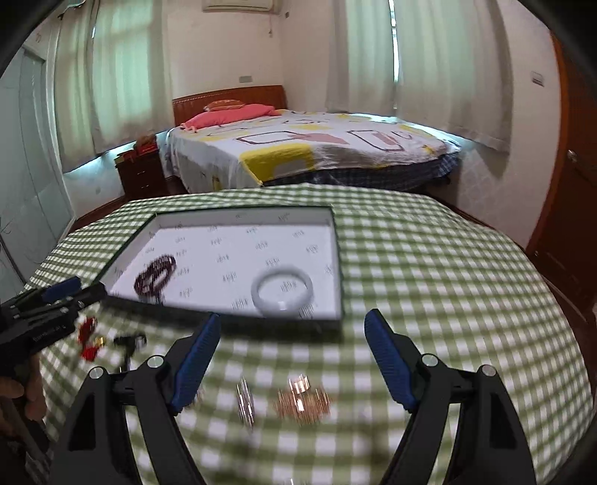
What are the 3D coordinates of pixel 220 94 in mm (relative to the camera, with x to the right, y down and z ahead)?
(-783, -1787, 1966)

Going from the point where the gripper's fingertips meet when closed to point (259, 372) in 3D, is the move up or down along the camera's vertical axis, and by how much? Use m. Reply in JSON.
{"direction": "down", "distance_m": 0.065}

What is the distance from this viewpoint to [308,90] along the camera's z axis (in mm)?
2016

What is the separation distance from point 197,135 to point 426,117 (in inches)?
58.65

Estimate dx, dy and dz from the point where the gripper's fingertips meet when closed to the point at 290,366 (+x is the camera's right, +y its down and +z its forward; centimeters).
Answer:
(-0.2, 6.1, 5.6)

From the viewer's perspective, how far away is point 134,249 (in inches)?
12.69

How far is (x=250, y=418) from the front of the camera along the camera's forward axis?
0.147 meters

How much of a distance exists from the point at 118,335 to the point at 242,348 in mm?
162

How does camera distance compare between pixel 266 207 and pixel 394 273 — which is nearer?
pixel 394 273

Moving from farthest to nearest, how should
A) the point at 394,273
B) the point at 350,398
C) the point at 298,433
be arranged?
the point at 394,273 → the point at 350,398 → the point at 298,433

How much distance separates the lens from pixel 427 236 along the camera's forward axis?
33.2 centimetres

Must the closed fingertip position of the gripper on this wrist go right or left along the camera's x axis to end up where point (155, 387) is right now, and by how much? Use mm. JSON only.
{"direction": "left", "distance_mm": 46}

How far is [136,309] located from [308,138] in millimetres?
696

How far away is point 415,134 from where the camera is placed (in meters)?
1.072

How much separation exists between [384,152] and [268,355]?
34.39 inches

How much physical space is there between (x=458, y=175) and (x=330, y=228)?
1.452 meters

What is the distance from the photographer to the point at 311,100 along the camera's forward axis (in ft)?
6.762

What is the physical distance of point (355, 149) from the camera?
0.702 meters

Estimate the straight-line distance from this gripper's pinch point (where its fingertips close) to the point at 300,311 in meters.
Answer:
0.104

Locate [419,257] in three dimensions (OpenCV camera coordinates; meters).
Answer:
(0.184, 0.002, 0.291)

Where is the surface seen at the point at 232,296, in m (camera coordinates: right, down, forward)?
(-0.067, 0.046, 0.253)

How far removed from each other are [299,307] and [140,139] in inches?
91.15

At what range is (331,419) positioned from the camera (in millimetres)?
144

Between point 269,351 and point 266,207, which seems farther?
point 266,207

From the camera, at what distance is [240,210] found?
1.190 feet

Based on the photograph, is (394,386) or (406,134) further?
(406,134)

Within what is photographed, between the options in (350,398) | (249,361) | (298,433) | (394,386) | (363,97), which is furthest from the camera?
(363,97)
